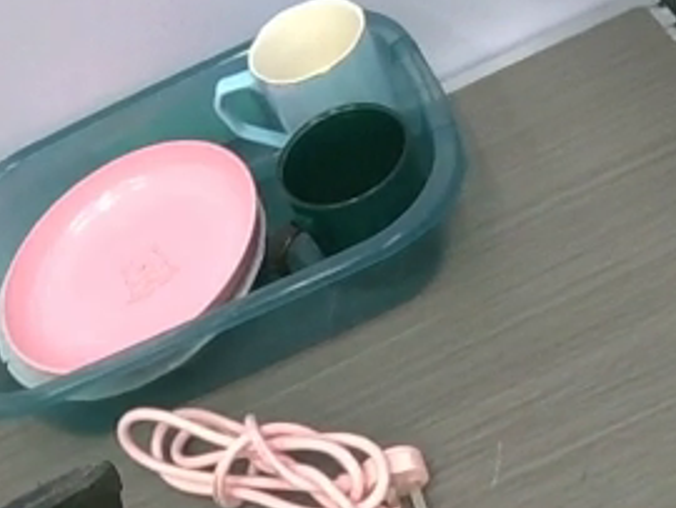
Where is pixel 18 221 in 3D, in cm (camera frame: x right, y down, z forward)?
(-23.5, -2.2, 75.3)

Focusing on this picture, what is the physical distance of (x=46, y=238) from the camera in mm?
734

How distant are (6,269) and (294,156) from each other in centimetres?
24.2

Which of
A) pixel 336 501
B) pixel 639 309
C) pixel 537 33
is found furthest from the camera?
pixel 537 33

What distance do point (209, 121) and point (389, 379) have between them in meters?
0.259

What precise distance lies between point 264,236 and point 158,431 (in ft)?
0.466

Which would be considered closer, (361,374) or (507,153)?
(361,374)

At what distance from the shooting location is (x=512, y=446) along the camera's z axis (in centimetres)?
54.7

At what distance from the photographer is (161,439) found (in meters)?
0.622

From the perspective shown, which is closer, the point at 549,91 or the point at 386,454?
the point at 386,454

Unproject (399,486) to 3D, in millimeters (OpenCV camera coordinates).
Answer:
(34, 128, 529)

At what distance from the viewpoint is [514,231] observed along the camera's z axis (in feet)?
2.131

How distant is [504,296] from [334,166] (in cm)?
13.9

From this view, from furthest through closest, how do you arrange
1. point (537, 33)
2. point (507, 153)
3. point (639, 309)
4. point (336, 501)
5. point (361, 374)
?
1. point (537, 33)
2. point (507, 153)
3. point (361, 374)
4. point (639, 309)
5. point (336, 501)

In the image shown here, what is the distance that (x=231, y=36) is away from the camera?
745 mm

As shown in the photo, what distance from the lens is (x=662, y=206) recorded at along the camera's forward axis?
0.620 m

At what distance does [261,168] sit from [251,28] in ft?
0.359

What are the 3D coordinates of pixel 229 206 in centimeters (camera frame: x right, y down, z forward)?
(-7.3, -3.1, 68.1)

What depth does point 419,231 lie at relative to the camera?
22.42 inches

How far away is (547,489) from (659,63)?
13.43 inches

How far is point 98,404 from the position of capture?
64.2 cm

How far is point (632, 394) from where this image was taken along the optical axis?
54.1cm

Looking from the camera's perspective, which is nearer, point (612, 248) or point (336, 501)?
point (336, 501)
